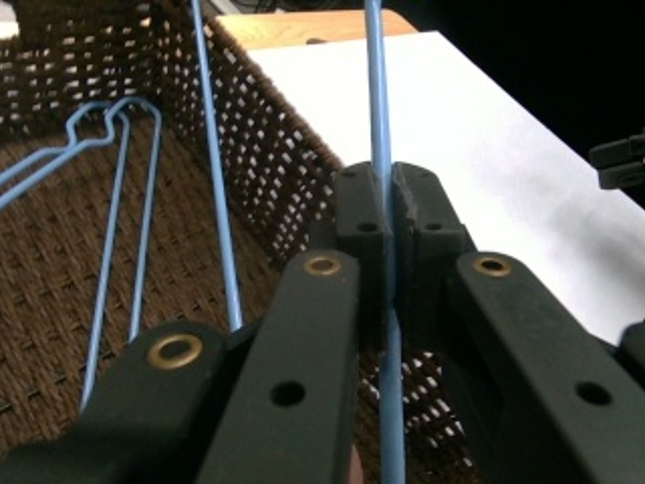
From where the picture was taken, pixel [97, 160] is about 34 cm away.
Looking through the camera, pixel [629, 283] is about 48 cm away.
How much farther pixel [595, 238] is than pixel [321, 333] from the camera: 45 cm.
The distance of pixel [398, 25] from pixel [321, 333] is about 79 cm.
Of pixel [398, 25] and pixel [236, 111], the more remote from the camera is pixel [398, 25].
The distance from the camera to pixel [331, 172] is 24 cm.
